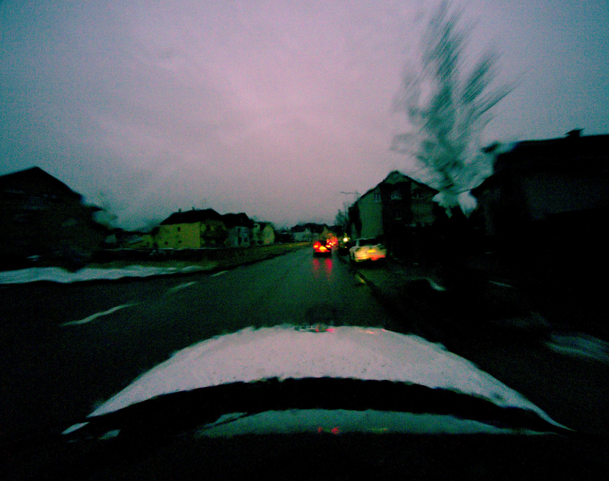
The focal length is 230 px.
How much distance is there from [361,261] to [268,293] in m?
7.35

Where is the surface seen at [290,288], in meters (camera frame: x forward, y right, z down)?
(7.35, -0.57, 1.56)

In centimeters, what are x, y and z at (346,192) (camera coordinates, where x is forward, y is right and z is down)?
(3313, 550, -666)

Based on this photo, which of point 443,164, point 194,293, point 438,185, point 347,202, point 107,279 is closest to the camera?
point 443,164

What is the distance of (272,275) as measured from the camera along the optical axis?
9.85 meters

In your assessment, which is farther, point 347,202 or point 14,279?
point 347,202

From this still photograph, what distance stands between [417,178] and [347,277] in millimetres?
5349

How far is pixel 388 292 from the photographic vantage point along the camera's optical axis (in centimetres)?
656

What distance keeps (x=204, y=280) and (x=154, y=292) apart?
232cm

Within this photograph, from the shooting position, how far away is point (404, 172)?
5.44 m

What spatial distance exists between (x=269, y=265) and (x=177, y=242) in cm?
4722

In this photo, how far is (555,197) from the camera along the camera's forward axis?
1120cm

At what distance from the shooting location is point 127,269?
11.9 metres

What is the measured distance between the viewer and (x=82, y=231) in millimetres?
30403

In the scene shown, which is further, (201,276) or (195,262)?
(195,262)

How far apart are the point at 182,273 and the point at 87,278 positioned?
10.8 feet

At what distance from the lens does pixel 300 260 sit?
59.8 feet

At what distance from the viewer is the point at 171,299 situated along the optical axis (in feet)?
19.6

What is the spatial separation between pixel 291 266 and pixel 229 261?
12.6 feet

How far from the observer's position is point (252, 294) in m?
6.45

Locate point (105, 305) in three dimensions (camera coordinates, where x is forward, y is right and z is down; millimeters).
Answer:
(5477, -4896, 1579)

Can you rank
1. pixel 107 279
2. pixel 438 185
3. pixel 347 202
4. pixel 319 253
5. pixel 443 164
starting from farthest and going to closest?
pixel 347 202 → pixel 319 253 → pixel 107 279 → pixel 438 185 → pixel 443 164
